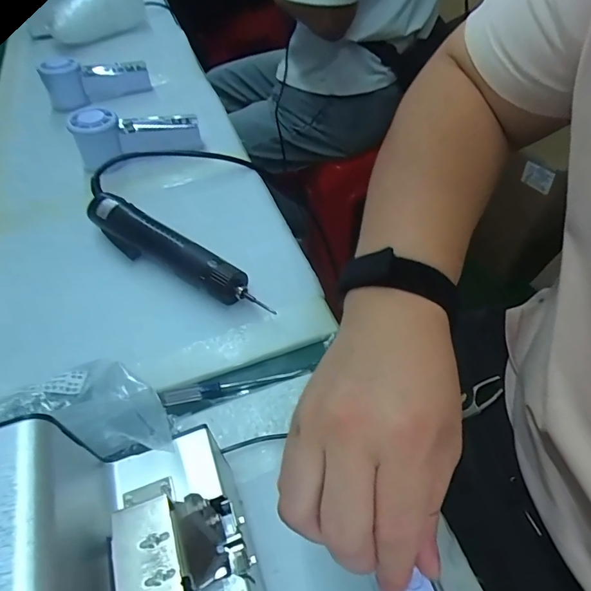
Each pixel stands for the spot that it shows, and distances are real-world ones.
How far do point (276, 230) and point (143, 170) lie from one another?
18.3 cm

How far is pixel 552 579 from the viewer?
11.19 inches

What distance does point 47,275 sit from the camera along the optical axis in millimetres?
426

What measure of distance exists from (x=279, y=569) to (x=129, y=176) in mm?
442

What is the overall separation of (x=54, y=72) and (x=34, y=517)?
685 millimetres

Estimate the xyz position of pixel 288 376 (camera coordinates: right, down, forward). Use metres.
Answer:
(-0.006, 0.065, 0.345)

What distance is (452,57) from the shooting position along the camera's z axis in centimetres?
30.4

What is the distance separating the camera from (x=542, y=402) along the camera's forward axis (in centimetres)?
27.9

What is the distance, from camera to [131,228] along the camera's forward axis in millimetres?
426

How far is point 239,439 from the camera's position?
1.026ft

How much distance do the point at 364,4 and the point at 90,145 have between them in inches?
18.04

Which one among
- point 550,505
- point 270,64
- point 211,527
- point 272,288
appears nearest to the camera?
point 211,527

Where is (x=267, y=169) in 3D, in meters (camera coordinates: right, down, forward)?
(-0.056, -0.252, 0.866)

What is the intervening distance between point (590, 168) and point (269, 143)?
65.5 centimetres

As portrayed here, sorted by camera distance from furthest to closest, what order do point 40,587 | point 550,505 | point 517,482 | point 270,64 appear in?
1. point 270,64
2. point 517,482
3. point 550,505
4. point 40,587

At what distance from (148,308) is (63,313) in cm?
7.7

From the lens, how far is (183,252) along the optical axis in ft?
1.294

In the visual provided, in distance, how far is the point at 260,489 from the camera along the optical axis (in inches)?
11.38

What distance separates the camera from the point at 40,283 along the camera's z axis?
1.380 feet

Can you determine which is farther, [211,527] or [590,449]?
[590,449]

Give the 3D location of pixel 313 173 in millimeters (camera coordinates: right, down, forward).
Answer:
(38, -250, 885)

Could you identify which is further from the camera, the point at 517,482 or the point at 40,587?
the point at 517,482

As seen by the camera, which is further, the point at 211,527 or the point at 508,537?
the point at 508,537
